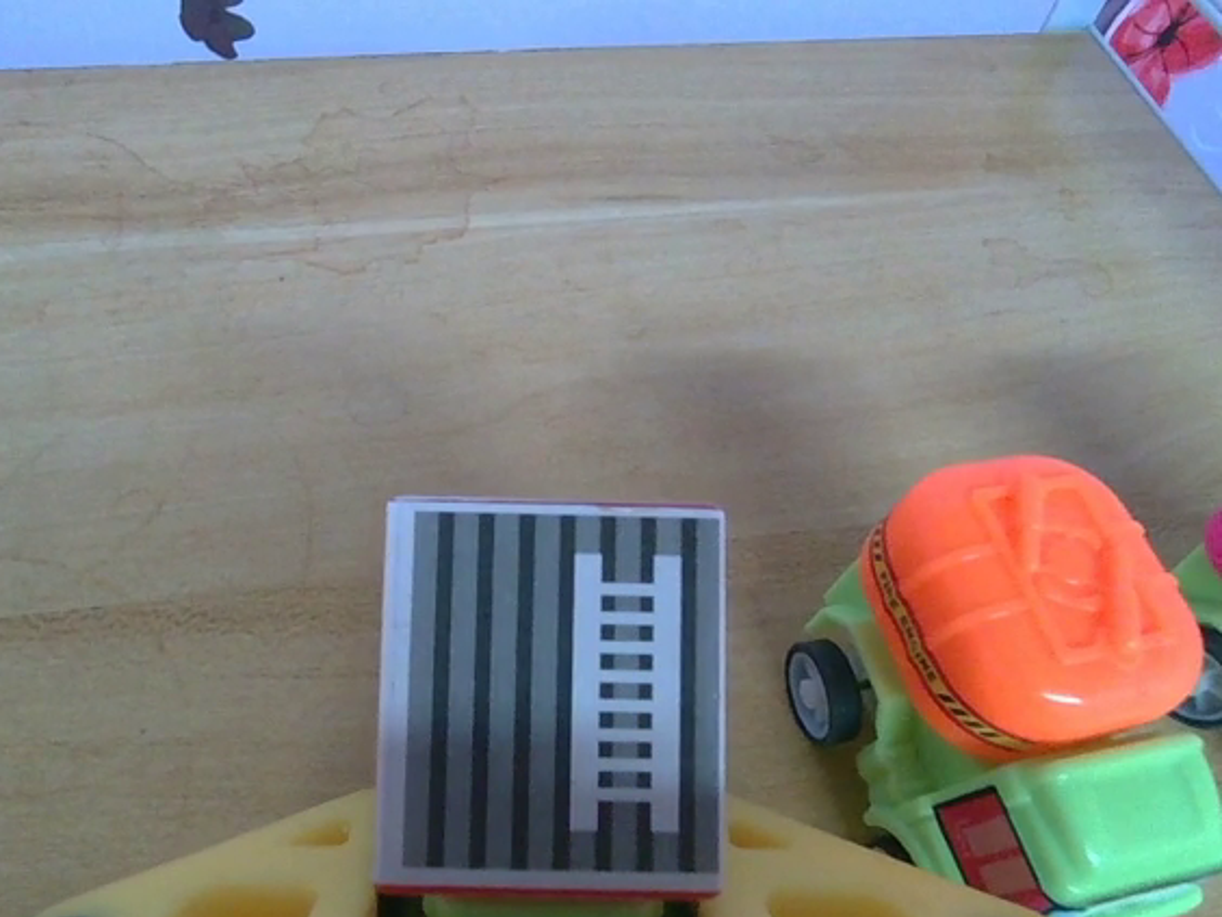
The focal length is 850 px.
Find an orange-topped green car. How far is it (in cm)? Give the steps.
Pixel: (1012, 638)
Opposite edges: (867, 820), (1190, 606)
Size in the image = √((1190 - 867)² + (820 - 606)²) = 387 px
Real size ≈ 3.9 cm
Depth = focal length · real size / size in the image = 850 · 3.9 / 387 = 8.6 cm
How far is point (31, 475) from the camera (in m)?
0.123
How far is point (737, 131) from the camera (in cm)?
17.1
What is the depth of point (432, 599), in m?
0.069
